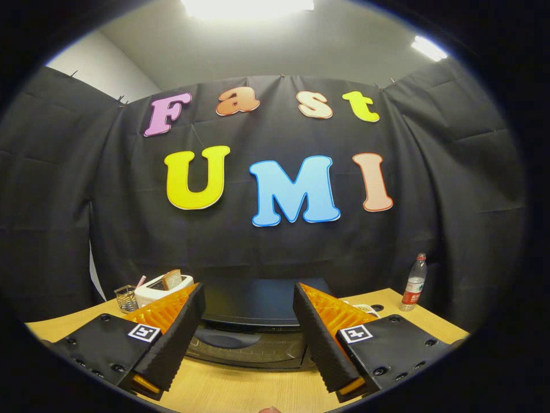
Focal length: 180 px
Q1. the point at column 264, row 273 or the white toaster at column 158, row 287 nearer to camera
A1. Closer: the white toaster at column 158, row 287

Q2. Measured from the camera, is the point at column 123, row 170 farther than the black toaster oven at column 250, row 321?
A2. Yes

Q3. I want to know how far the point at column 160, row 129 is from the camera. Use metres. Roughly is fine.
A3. Estimated at 0.76m.

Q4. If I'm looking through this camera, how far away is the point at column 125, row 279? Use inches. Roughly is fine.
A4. About 24in from the camera.

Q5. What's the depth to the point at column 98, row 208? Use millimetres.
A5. Looks like 653mm.

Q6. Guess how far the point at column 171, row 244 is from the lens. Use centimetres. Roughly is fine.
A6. Somewhere near 67cm.

